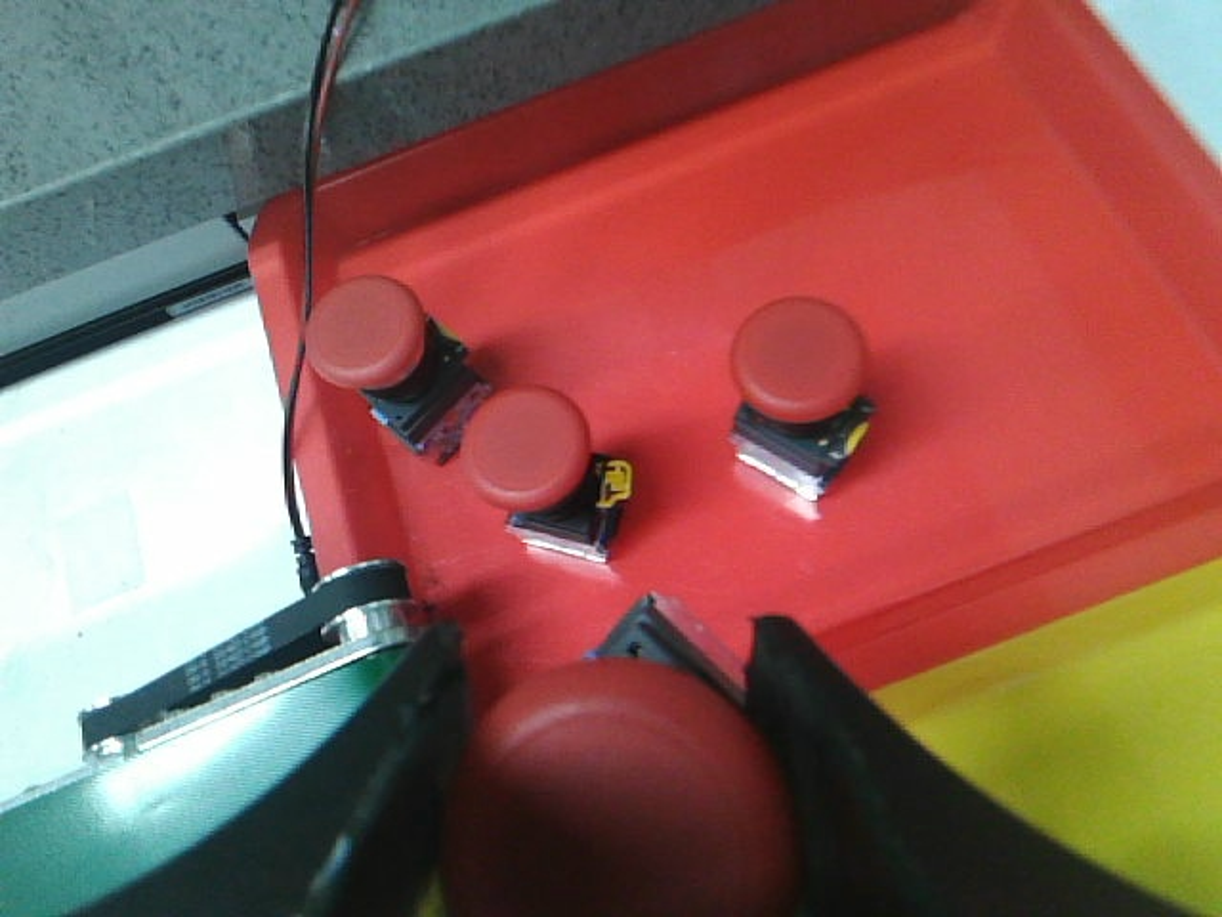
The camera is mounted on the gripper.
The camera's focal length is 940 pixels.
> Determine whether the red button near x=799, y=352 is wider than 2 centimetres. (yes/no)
Yes
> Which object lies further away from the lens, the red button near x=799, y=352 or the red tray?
red tray
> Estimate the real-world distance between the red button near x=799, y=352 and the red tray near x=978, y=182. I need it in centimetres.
14.8
